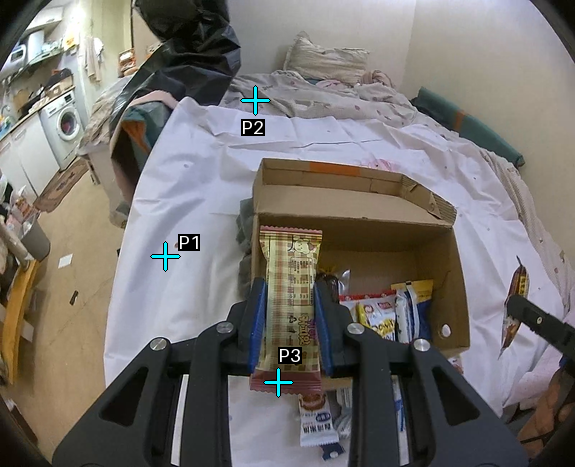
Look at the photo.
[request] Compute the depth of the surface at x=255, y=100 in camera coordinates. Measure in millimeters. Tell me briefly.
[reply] Maybe 813 millimeters.
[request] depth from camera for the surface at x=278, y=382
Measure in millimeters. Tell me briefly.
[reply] 93 millimeters from the camera.
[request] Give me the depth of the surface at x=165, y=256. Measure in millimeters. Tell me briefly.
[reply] It's 330 millimeters away.
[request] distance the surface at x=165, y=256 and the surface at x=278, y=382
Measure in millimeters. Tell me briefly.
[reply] The distance is about 313 millimeters.
